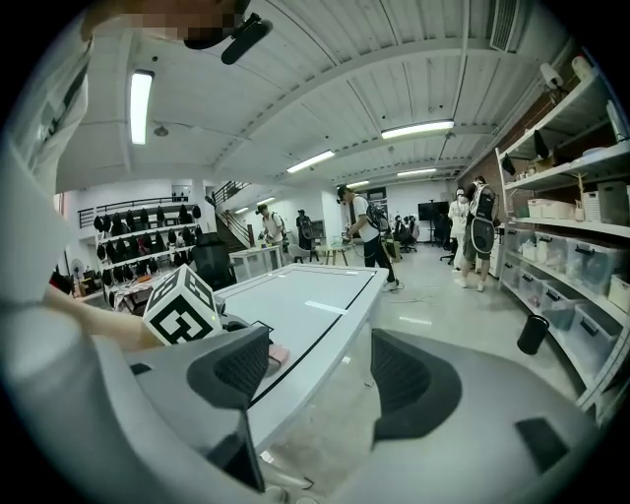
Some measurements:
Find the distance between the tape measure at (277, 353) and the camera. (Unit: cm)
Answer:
23
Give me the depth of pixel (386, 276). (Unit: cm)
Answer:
57
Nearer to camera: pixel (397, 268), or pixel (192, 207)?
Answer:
pixel (192, 207)
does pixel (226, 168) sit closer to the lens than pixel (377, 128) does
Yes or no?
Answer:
no
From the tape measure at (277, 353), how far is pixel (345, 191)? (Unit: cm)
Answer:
213
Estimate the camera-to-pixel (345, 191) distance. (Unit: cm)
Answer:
200
